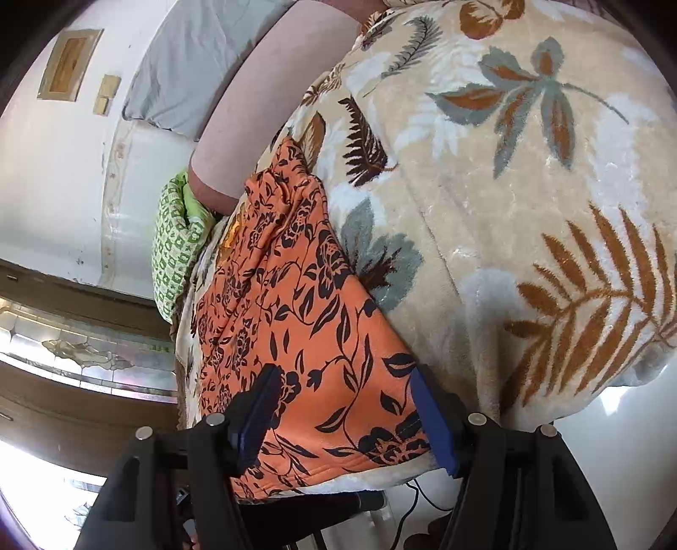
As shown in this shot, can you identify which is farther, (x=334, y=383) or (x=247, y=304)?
(x=247, y=304)

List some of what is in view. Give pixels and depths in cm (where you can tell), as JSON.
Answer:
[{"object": "grey pillow", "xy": [190, 71]}, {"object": "green patterned pillow", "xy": [173, 253], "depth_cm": 72.7}]

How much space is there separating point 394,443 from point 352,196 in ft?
0.71

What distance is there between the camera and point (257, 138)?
0.58m

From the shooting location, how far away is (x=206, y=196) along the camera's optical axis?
70.4cm

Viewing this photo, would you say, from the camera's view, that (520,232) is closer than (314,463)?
Yes

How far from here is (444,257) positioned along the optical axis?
0.15 metres

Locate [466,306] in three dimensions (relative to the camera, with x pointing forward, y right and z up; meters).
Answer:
(0.137, 0.070, -0.005)

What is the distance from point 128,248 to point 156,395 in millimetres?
785

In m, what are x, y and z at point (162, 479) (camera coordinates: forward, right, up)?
(0.046, -0.050, -0.051)

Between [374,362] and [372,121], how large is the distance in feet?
0.77

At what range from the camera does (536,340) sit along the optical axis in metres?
0.10

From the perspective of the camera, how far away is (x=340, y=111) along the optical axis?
1.074ft

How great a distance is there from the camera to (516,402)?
0.11m

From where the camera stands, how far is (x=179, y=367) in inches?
31.46

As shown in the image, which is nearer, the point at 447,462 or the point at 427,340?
the point at 447,462

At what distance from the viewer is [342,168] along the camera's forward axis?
0.921 feet

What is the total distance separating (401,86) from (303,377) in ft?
1.00
